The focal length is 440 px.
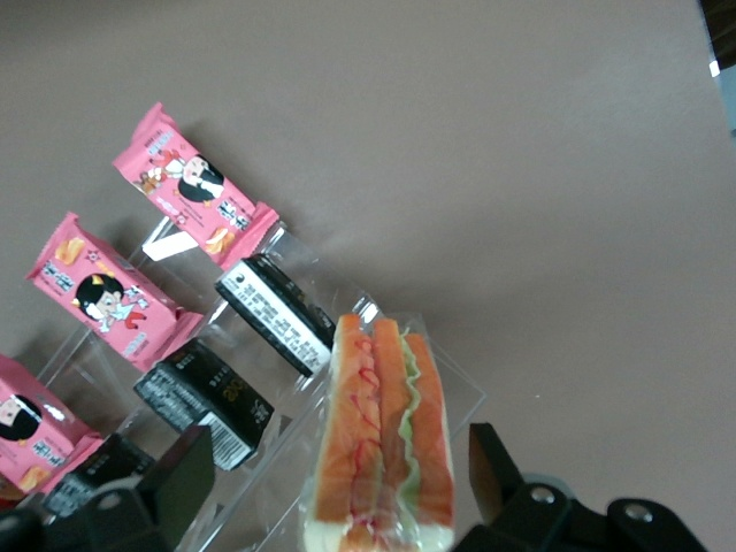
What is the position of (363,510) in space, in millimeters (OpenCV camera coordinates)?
(-3, 75, 141)

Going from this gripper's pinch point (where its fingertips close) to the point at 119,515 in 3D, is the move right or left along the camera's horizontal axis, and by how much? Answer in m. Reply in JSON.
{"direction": "left", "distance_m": 0.043}

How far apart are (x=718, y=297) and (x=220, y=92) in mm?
484

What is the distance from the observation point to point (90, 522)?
0.089 meters

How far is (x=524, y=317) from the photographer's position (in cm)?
39.8

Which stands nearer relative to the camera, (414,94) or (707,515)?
(414,94)

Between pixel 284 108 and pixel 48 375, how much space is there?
0.985 feet

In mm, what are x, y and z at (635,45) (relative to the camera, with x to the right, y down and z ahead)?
(233, -206, 390)

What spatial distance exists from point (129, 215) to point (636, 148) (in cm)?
44.7

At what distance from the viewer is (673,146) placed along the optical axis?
15.67 inches

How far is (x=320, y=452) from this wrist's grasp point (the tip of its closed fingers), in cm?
1.6

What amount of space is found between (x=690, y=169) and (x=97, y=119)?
520 mm

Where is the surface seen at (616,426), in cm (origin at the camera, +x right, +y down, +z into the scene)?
(22.8, 14.0, 41.1)

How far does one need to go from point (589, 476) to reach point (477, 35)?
414mm

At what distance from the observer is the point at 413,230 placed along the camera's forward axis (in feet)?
1.267

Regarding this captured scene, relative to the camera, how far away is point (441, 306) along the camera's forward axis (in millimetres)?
392

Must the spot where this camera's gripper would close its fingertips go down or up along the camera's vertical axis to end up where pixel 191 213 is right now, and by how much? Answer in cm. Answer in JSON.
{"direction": "up", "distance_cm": 9.8}

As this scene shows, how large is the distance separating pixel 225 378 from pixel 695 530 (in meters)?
0.467

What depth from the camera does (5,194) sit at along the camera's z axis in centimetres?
36.2

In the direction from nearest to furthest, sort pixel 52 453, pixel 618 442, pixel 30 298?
pixel 52 453 < pixel 30 298 < pixel 618 442

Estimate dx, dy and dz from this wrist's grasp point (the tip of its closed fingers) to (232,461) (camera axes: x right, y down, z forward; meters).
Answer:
(-0.068, 0.050, 0.091)

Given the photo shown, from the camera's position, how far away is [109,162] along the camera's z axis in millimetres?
366

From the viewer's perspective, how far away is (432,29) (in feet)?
1.238

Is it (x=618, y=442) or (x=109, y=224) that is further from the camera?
(x=618, y=442)

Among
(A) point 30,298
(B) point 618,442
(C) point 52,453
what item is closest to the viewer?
(C) point 52,453

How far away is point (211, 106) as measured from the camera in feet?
1.207

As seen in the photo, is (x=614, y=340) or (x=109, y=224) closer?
(x=109, y=224)
